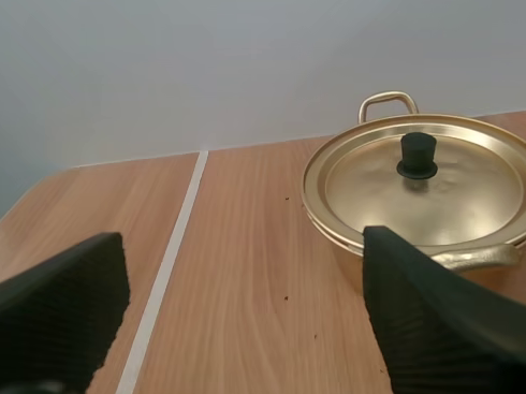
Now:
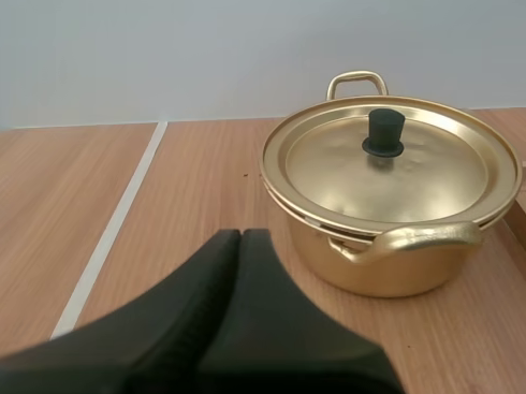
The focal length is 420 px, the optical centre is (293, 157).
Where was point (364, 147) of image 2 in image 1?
[399, 170]
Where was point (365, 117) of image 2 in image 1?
[398, 138]
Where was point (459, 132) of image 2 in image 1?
[492, 146]
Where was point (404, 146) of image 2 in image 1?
[437, 166]
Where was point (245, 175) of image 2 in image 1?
[286, 199]
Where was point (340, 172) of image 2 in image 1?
[378, 197]
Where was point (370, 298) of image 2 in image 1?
hidden
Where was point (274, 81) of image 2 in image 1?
[306, 104]
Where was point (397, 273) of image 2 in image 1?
hidden
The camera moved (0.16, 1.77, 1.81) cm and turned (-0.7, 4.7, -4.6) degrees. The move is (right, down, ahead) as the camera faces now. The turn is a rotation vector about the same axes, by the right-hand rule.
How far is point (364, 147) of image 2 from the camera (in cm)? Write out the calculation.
Match in image 1: (399, 170)
Lens distortion: small
Corrected for the turn = (399, 170) rotated by (0.7, -4.7, 4.6) degrees = (362, 172)
Disparity in y = 172 - 147 = 25 px
Pixels from centre = 172 - 157 = 15 px
Depth = (focal length · move down - pixels from centre · move ahead) / disparity = (420 · 1.77 - 15 · 1.81) / 25 = (743.4 - 27.15) / 25 = 716.25 / 25 = 28.6 cm
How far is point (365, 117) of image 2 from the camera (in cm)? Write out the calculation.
Match in image 1: (398, 138)
Lens distortion: small
Corrected for the turn = (398, 138) rotated by (0.7, -4.7, 4.6) degrees = (363, 140)
Disparity in y = 140 - 117 = 23 px
Pixels from centre = 140 - 157 = -17 px
Depth = (focal length · move down - pixels from centre · move ahead) / disparity = (420 · 1.77 - (-17) · 1.81) / 23 = (743.4 - (-30.77)) / 23 = 774.17 / 23 = 33.7 cm
